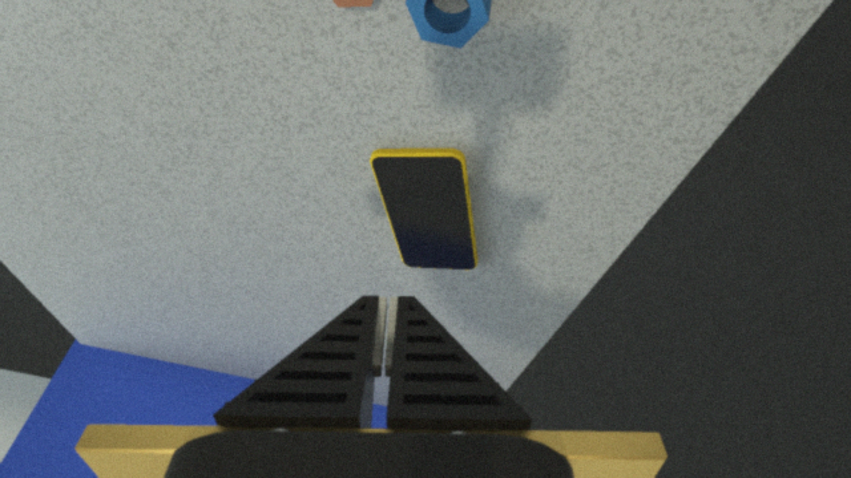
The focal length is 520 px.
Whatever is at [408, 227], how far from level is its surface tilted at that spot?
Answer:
around 0°
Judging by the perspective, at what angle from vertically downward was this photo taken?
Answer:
around 54°
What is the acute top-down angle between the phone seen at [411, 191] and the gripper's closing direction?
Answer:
around 81°
